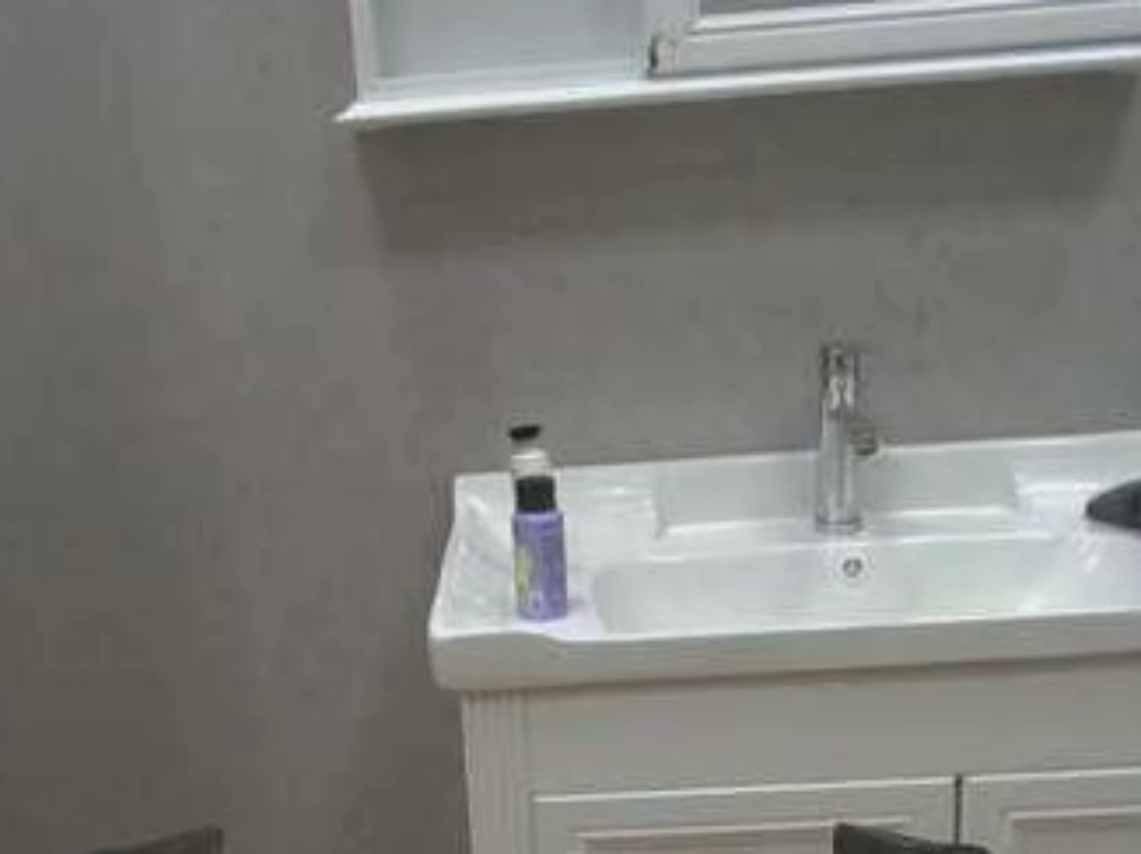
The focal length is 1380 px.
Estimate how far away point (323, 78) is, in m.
1.405
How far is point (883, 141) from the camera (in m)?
1.397
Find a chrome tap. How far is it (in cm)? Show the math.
Location: (848, 435)
Edge pixels: (844, 534), (850, 348)
Apparent span = √((850 − 844)² + (534 − 348)²) = 186 px
Physical span ≈ 19.1 cm
Distance from the camera = focal length × physical span / apparent span = 1380 × 19.1 / 186 = 141.7 cm
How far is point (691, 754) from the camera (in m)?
1.076
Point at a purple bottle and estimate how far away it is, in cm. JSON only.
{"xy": [537, 530], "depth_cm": 116.5}
